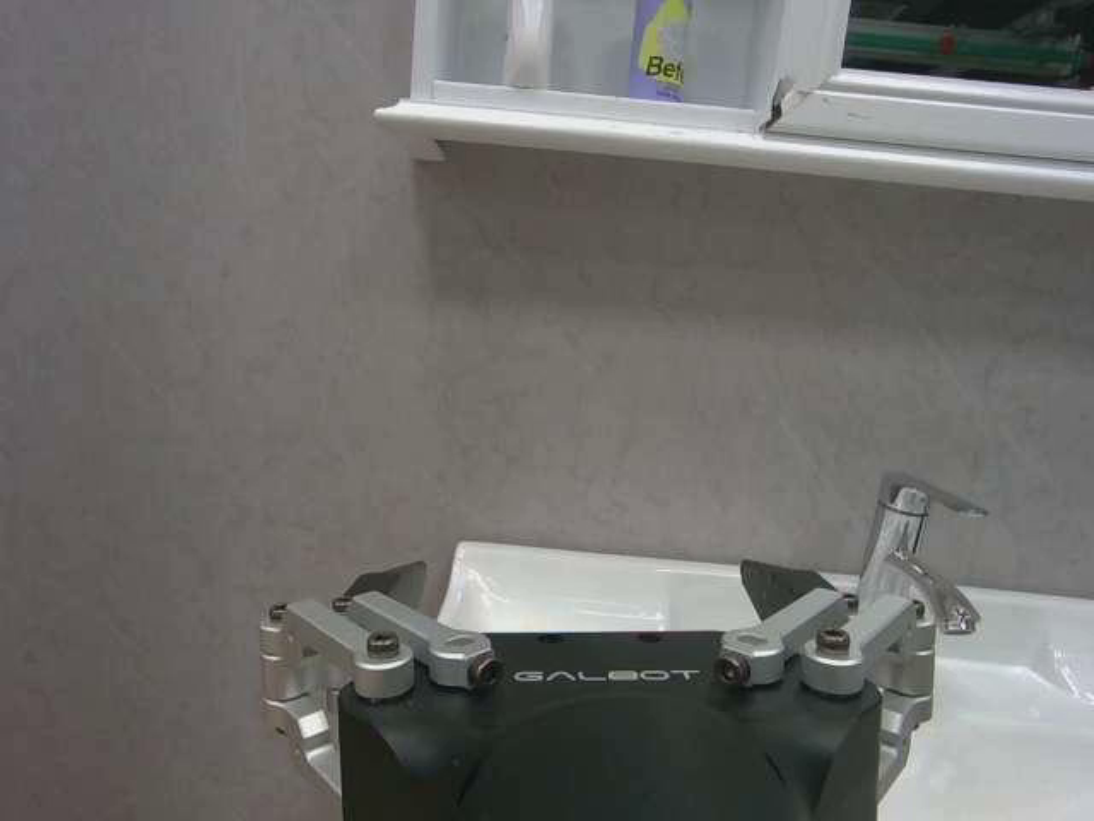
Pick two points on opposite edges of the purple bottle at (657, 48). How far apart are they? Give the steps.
Physical size ≈ 4.3 cm
Endpoints: (632, 46), (687, 51)
Apparent size = √((687 − 632)² + (51 − 46)²) = 55 px
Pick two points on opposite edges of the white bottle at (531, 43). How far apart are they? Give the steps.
Physical size ≈ 3.4 cm
Endpoints: (508, 41), (552, 45)
Apparent size = √((552 − 508)² + (45 − 41)²) = 44 px
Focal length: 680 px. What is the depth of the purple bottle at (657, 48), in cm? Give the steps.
Distance = focal length × physical size ÷ apparent size = 680 × 4.3 ÷ 55 = 53.2 cm
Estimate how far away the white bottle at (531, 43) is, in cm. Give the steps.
Distance = focal length × physical size ÷ apparent size = 680 × 3.4 ÷ 44 = 52.5 cm
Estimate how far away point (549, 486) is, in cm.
66.9
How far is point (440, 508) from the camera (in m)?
0.675
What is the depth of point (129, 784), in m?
0.744
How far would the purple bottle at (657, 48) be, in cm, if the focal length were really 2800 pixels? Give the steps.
Distance = focal length × physical size ÷ apparent size = 2800 × 4.3 ÷ 55 = 218.9 cm
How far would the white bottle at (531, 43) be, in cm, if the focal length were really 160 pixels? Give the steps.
Distance = focal length × physical size ÷ apparent size = 160 × 3.4 ÷ 44 = 12.4 cm
